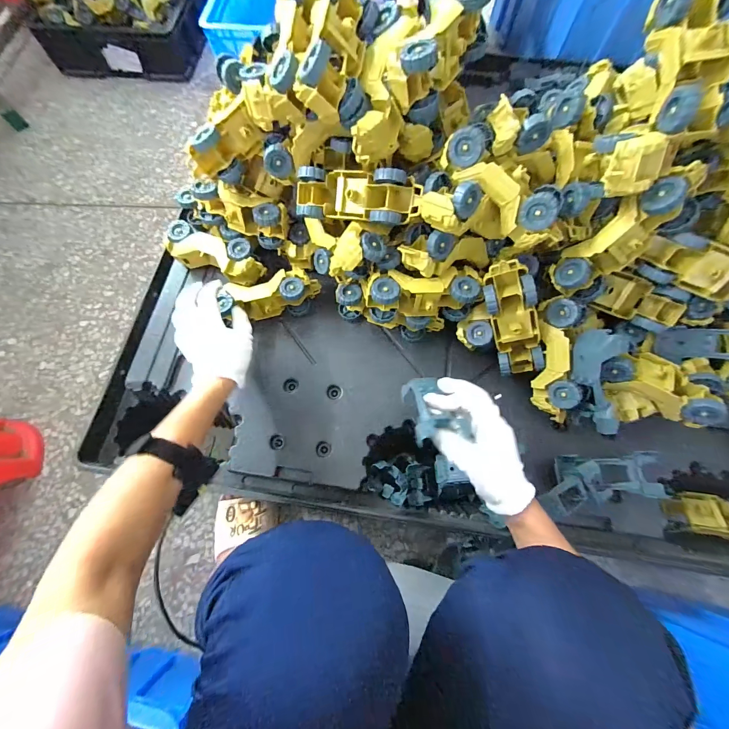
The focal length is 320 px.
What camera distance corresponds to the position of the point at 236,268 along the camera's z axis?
1.728 feet

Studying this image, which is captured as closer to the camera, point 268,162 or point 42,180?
point 268,162

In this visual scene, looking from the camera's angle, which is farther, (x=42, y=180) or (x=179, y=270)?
(x=42, y=180)

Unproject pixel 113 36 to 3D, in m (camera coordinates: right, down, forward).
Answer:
(-0.686, -0.896, 0.871)

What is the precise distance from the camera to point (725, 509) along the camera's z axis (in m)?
0.490

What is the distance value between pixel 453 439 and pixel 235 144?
1.621 feet

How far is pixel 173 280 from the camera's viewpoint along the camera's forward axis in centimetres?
57.4

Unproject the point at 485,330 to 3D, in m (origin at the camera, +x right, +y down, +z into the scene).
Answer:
(0.180, -0.052, 0.483)

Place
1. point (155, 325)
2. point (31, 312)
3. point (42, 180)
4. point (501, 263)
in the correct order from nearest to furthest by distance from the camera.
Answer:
point (501, 263)
point (155, 325)
point (31, 312)
point (42, 180)

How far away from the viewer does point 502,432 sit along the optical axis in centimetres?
35.7

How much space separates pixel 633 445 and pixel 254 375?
566 millimetres

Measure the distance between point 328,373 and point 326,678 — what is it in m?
0.379

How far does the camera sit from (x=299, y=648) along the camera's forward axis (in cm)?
19.1

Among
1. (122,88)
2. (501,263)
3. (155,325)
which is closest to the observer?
(501,263)

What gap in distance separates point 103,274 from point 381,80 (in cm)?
72.8

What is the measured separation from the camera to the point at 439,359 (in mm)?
537

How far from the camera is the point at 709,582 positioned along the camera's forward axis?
51.1 cm

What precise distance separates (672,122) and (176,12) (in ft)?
3.963

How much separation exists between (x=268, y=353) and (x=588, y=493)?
1.644ft

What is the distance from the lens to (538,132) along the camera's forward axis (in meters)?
0.375

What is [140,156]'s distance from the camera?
2.748 feet

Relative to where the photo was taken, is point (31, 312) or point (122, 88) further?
point (122, 88)

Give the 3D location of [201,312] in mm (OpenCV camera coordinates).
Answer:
(-216, -70, 428)
